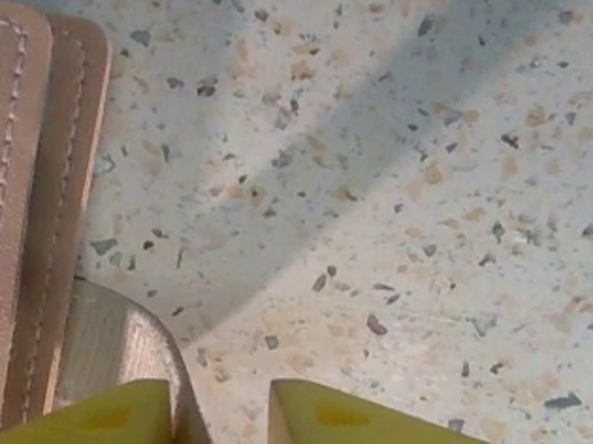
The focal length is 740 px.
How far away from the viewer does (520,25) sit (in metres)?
0.112

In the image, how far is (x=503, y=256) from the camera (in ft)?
0.402

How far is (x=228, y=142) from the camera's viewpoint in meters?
0.113

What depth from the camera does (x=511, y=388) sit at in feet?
0.424

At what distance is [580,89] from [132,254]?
0.074 m

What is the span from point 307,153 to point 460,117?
24 millimetres

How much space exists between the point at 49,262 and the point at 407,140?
2.29 inches

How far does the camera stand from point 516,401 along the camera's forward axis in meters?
0.130

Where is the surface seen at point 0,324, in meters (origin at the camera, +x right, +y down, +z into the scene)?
(-0.041, 0.014, 0.099)

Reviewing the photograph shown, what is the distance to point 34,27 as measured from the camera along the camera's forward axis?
0.296ft

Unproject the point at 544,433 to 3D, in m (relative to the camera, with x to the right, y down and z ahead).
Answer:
(0.041, 0.035, 0.132)

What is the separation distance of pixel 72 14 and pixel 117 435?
0.063 meters

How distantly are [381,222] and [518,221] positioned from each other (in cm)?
2.2

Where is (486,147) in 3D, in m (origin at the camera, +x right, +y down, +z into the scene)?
(0.029, -0.012, 0.117)

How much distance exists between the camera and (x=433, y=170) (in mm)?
118

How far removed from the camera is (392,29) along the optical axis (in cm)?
11.1

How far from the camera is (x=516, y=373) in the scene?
0.128m

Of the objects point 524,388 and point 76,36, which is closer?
point 76,36

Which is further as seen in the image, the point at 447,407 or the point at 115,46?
the point at 447,407

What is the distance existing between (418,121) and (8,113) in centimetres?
6.1
